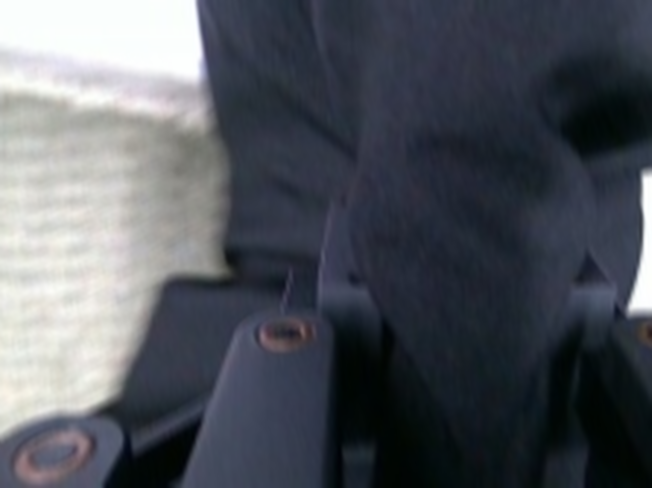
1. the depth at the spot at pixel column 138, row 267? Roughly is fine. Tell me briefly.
Roughly 13in from the viewpoint.
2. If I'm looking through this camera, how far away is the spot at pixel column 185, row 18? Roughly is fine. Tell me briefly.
About 12in from the camera.
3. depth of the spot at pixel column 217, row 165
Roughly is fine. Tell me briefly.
Around 12in.
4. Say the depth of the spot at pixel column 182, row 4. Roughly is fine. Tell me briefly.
Estimated at 12in.
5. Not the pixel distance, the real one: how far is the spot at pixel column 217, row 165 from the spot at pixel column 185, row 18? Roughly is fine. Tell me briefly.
Looks like 3in.
